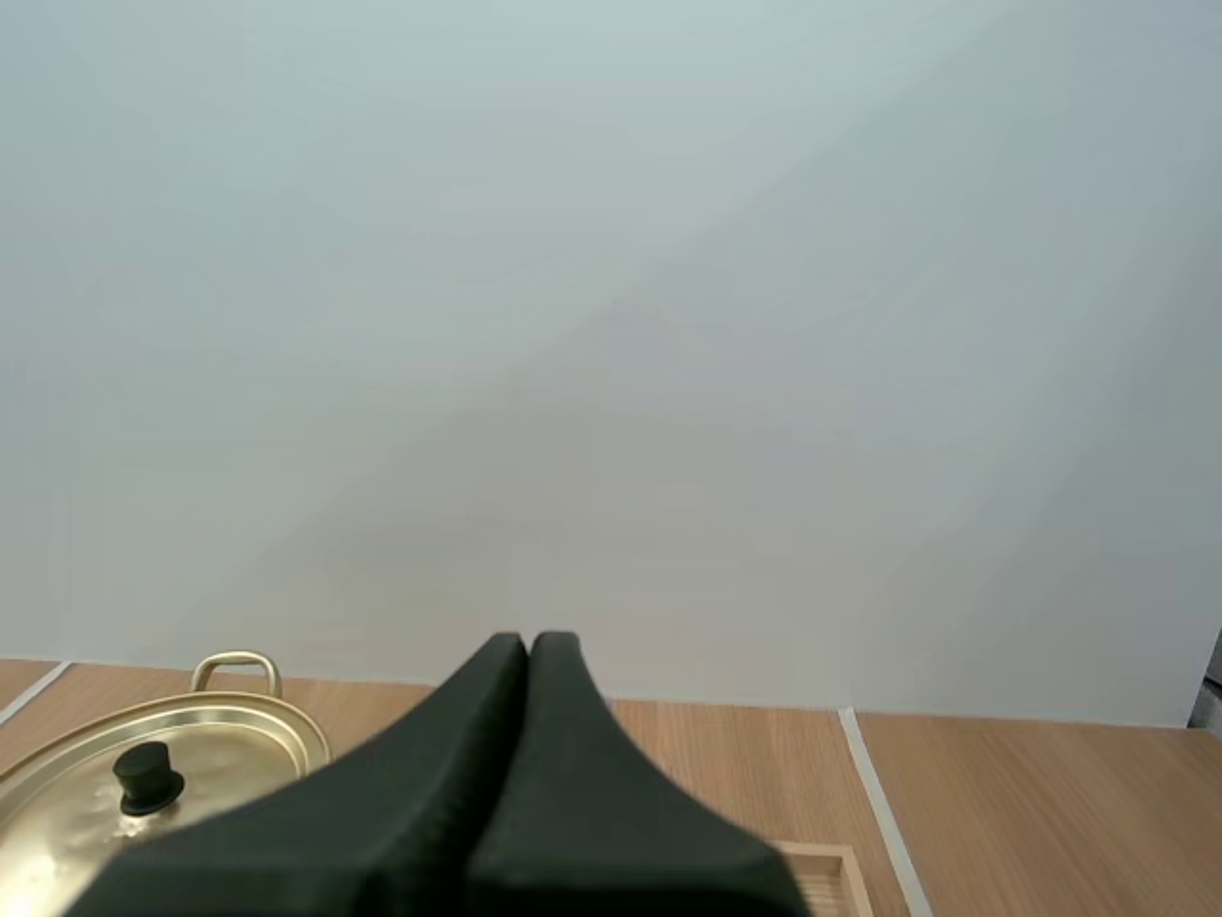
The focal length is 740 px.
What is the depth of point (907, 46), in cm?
40.2
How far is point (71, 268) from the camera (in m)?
0.471
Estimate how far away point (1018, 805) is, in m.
0.471
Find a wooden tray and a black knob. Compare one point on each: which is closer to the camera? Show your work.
Wooden tray: pixel (825, 868), depth ≈ 40.6 cm
Black knob: pixel (149, 784), depth ≈ 34.9 cm
Compare the depths: 34.9 < 40.6
Closer to the camera: black knob
